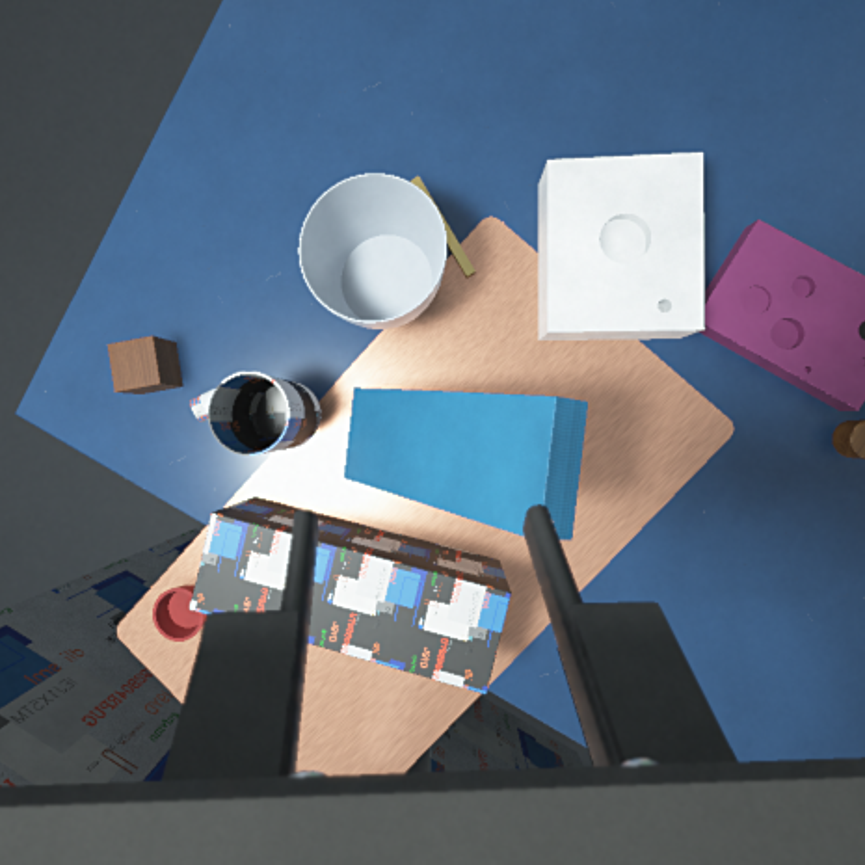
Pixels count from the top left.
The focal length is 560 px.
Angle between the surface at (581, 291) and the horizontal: 0°
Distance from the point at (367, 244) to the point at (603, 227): 9 inches
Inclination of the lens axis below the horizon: 88°
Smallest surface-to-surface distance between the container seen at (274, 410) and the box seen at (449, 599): 2 inches
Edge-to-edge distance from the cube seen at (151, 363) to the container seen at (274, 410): 3 inches
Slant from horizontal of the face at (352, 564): 0°
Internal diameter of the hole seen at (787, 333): 1 inch
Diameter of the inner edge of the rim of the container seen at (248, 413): 3 inches
